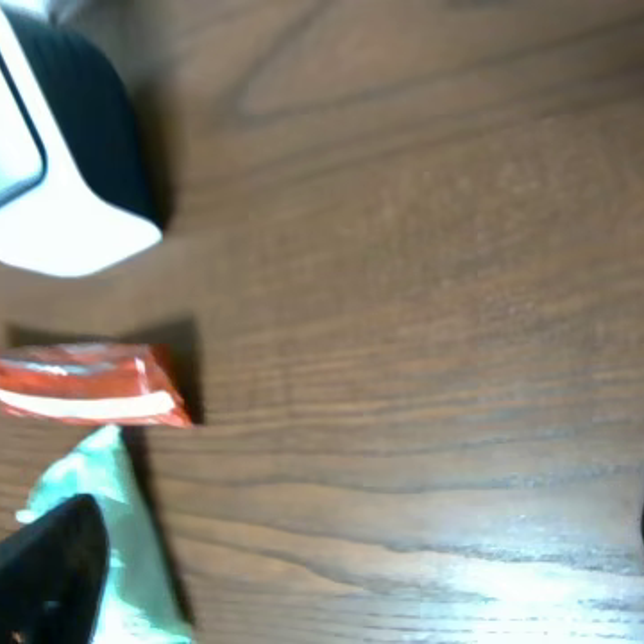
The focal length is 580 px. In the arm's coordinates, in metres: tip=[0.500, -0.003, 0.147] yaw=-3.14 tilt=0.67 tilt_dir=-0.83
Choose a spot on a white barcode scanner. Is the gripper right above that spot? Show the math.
White barcode scanner: pixel (18, 101)
Going straight down, the gripper lands at: (539, 426)
Error right in the picture ≈ -0.210 m
Error up in the picture ≈ 0.139 m
Picture right, in the arm's axes = (cos(yaw), sin(yaw)) = (cos(-3.14), sin(-3.14)) = (-1.000, -0.002)
Picture up, in the arm's axes = (-sin(yaw), cos(yaw)) = (0.002, -1.000)
Move = error right · picture right + error up · picture up = -0.210 · (-1.000, -0.002) + 0.139 · (0.002, -1.000) = (0.210, -0.139) m
Goal = tip + move = (0.500, -0.003) + (0.210, -0.139) = (0.710, -0.142) m
Distance to move = √(0.210² + (-0.139)²) = 0.252 m
Lined up (within 0.02 m)? 0.252 ≥ 0.02, so no
